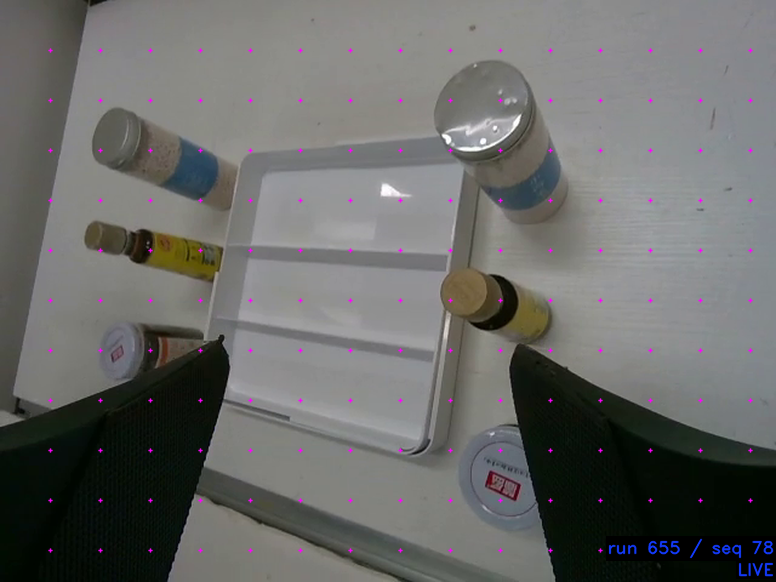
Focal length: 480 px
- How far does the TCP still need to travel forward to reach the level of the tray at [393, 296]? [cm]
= 20.3
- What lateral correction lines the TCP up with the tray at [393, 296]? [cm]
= right by 1.0
